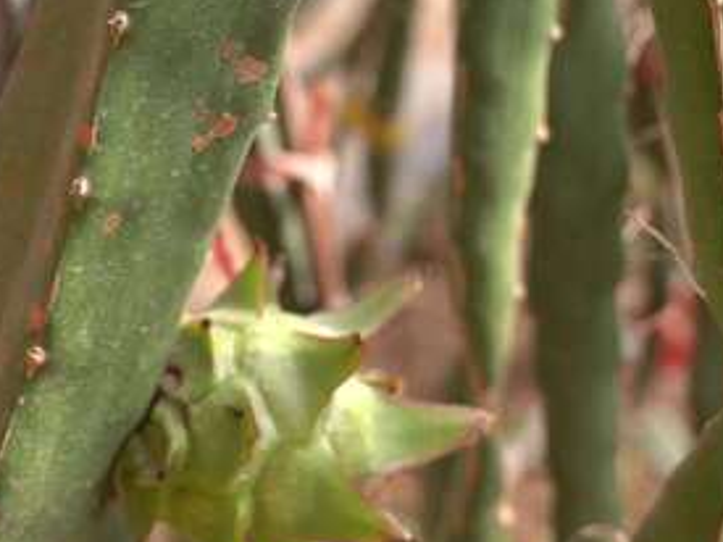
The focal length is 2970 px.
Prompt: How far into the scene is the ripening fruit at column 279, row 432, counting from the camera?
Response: 1.004 meters.

